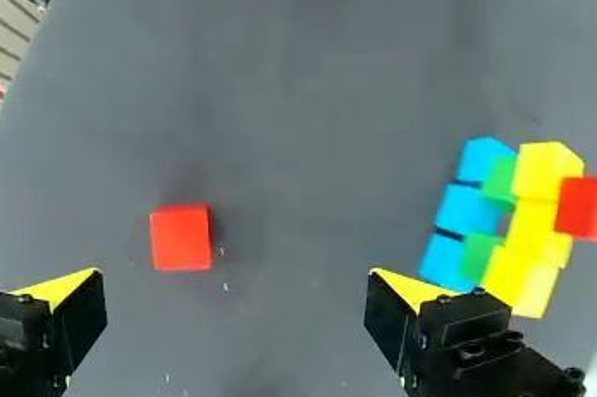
(1) How broad is the small loose red cube?
Solution: 0.032 m
(2) What's the spatial distance between the small loose red cube at (178,236) and the dark grey cloth-covered table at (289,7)?
Solution: 0.155 m
(3) Report the depth value at the dark grey cloth-covered table.
Solution: 0.221 m
